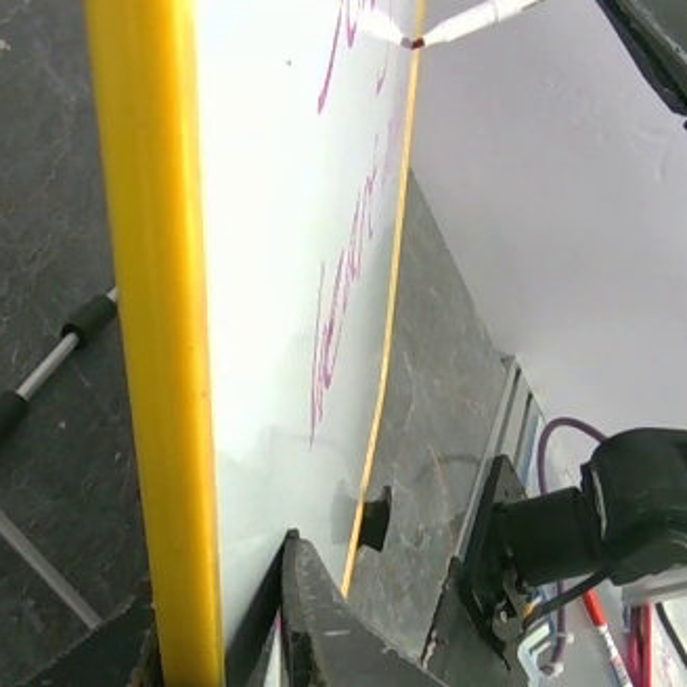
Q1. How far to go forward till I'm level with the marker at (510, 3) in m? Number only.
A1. 0.249

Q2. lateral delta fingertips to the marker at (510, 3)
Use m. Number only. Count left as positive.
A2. -0.105

